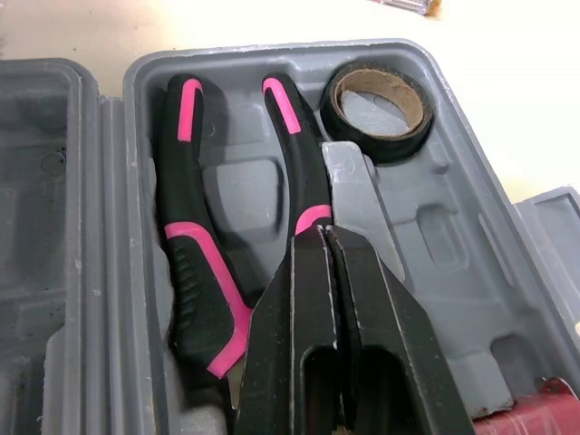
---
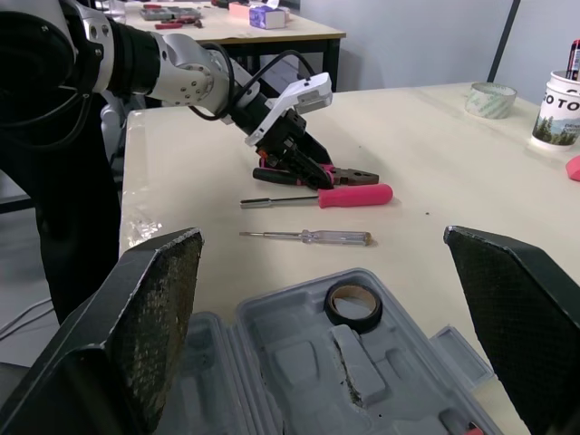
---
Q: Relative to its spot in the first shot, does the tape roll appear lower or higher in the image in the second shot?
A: lower
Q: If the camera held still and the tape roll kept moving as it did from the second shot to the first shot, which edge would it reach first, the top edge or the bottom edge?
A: the top edge
